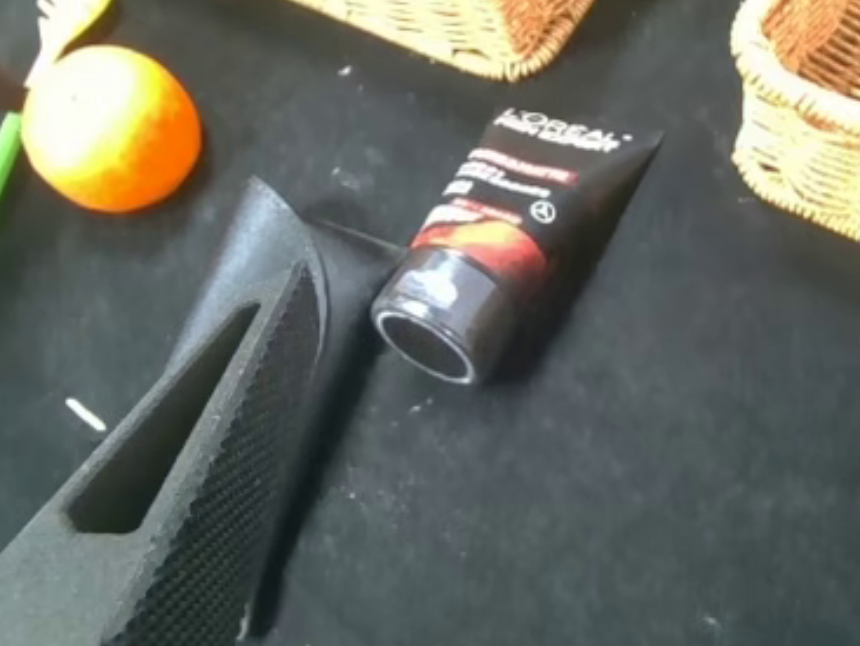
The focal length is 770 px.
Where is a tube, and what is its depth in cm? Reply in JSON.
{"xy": [553, 170], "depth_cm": 29.9}
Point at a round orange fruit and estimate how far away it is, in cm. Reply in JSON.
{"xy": [109, 111], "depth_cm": 33.5}
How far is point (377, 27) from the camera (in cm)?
37.1
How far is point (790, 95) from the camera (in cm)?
23.3
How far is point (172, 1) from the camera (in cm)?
42.7
